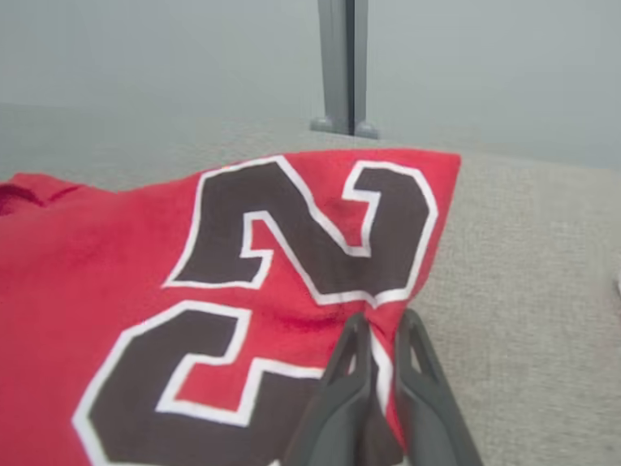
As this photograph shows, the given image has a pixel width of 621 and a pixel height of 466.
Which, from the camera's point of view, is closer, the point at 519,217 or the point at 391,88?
the point at 519,217

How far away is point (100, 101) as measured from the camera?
0.808 meters

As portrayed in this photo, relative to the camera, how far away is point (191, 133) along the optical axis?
350 mm

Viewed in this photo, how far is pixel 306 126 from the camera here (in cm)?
70.1

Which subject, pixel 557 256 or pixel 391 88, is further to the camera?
pixel 391 88

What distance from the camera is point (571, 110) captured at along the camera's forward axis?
21.43 inches

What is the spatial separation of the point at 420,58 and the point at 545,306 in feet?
1.641

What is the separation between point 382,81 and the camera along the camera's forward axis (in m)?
0.624

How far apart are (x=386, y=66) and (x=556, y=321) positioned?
525mm

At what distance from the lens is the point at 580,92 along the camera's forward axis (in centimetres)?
52.8

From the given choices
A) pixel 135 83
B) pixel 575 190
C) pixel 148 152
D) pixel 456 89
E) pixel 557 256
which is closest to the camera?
pixel 557 256

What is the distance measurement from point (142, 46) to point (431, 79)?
1.523 ft

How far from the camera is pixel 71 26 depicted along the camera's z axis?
0.744 meters

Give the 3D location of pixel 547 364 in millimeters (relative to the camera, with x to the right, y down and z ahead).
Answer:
(99, 54, 150)

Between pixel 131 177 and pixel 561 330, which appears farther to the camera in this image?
pixel 131 177

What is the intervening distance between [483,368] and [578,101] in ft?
1.800

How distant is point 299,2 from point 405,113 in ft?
0.689

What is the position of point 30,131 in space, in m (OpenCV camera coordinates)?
(-0.223, -0.080, 0.368)

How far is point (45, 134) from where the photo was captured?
14.17 inches

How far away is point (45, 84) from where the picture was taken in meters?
0.831

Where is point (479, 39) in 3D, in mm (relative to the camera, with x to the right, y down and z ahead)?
(228, -263, 543)

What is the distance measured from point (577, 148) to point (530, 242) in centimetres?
46.7

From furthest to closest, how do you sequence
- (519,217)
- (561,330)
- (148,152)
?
(148,152), (519,217), (561,330)
